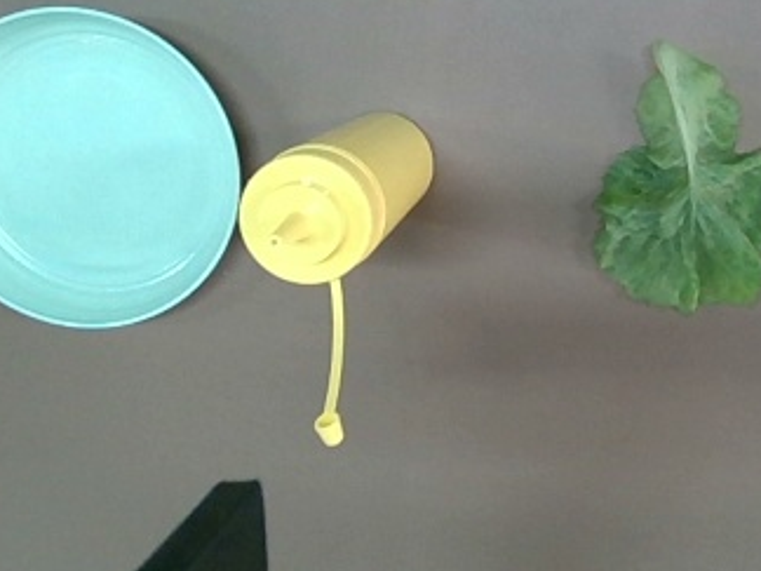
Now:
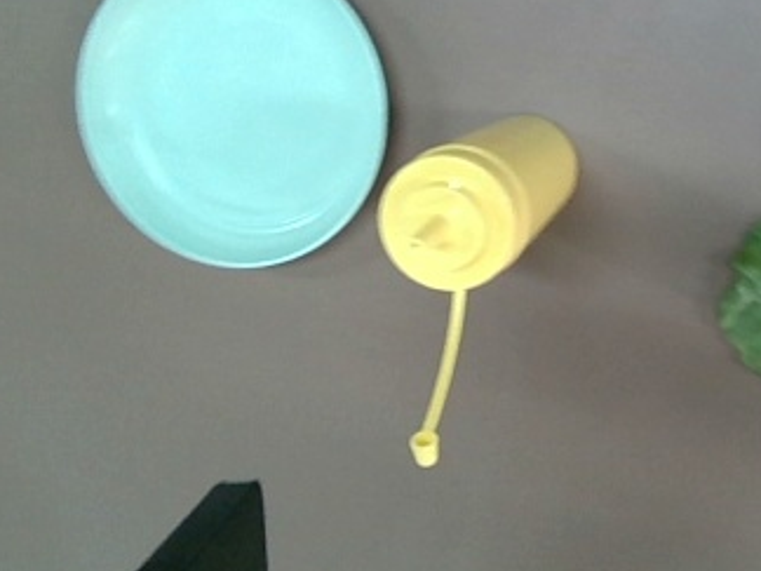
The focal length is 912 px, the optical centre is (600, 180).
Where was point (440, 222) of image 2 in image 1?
[297, 218]
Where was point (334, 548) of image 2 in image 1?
out of view
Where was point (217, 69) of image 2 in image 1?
[56, 136]
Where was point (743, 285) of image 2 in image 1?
[611, 224]
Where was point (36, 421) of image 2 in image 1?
out of view
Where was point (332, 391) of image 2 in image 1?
[247, 422]
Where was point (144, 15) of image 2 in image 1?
out of view
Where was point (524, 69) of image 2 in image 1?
[360, 69]
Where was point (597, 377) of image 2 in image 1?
[499, 344]
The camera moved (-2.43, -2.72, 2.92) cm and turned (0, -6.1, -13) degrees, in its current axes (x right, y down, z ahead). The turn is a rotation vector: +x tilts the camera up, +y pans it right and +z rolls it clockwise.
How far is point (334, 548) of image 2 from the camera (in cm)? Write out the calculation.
In image 1: out of view, so can't triangulate
Estimated depth ≈ 61.8 cm
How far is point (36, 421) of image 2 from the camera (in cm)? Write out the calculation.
In image 1: out of view, so can't triangulate
Estimated depth ≈ 63.3 cm
